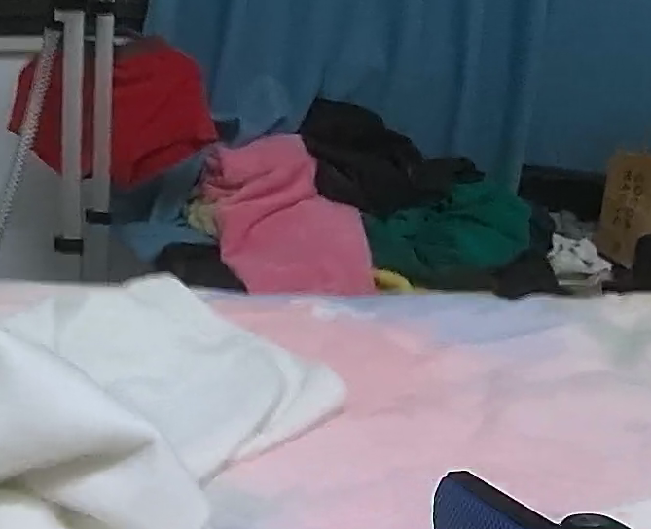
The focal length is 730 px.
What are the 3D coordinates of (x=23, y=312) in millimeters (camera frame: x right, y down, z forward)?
(-280, 44, 637)

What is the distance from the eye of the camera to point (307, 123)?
67.92 inches

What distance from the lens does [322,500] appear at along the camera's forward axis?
0.480 m

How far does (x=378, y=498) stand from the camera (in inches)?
19.18

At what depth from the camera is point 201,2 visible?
162.5 cm

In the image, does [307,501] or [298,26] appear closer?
[307,501]

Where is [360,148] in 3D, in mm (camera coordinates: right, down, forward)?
(82, -261, 1630)

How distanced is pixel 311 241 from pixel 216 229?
0.708 feet

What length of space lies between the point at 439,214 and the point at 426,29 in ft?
1.869

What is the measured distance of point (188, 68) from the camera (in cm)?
139.3

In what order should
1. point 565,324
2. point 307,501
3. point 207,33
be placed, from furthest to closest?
point 207,33 > point 565,324 > point 307,501

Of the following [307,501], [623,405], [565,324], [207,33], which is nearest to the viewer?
[307,501]

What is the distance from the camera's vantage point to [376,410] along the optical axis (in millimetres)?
598

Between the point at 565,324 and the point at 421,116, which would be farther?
the point at 421,116

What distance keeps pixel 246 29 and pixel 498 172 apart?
0.737m

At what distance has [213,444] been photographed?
0.521 meters

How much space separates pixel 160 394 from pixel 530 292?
2.981ft

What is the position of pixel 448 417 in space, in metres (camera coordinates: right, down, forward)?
(0.105, 0.126, 0.595)

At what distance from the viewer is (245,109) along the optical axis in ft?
5.547

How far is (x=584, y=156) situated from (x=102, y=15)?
4.308 feet

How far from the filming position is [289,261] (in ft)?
4.593

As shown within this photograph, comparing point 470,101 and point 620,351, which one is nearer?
point 620,351

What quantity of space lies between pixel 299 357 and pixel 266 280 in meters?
0.706
